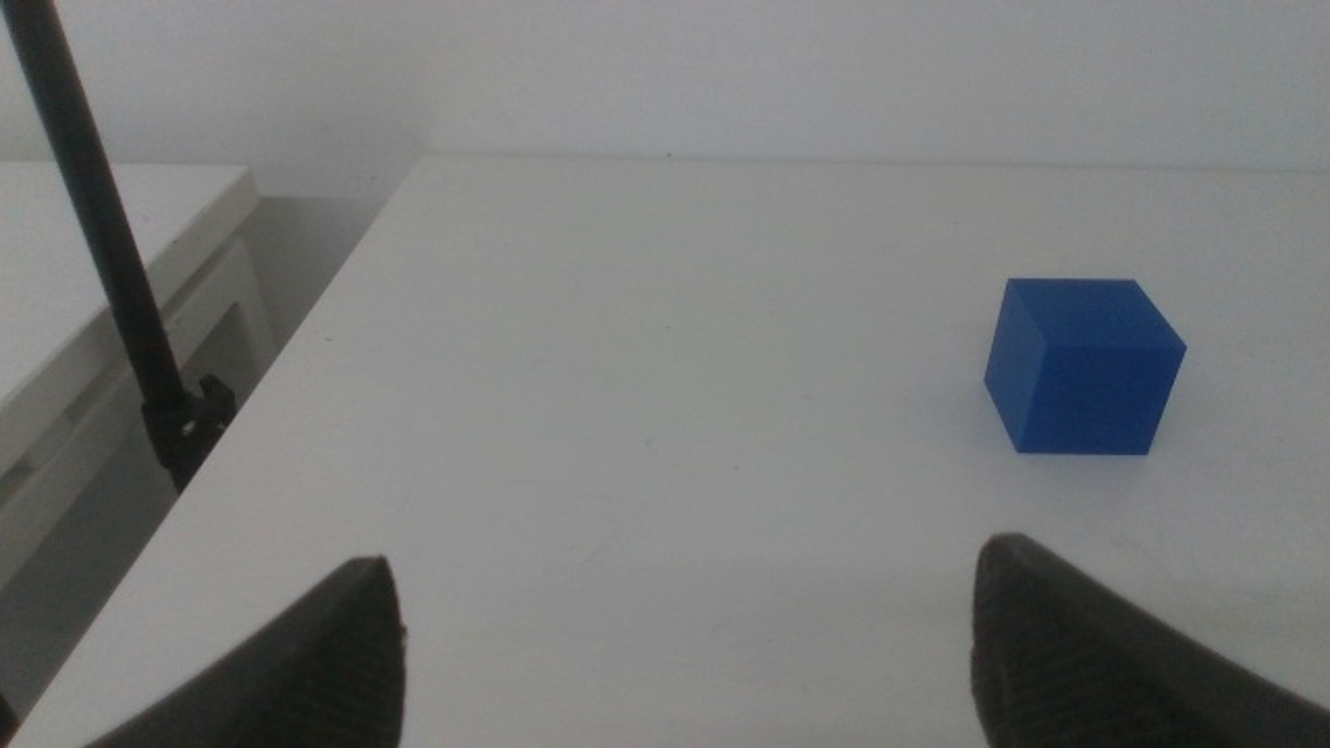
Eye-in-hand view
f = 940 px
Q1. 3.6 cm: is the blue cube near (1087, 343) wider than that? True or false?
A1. true

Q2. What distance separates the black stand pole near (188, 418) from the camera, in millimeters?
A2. approximately 461 mm

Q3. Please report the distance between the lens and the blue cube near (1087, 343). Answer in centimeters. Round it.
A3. approximately 33 cm

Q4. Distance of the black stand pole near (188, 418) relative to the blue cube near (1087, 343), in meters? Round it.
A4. approximately 0.41 m

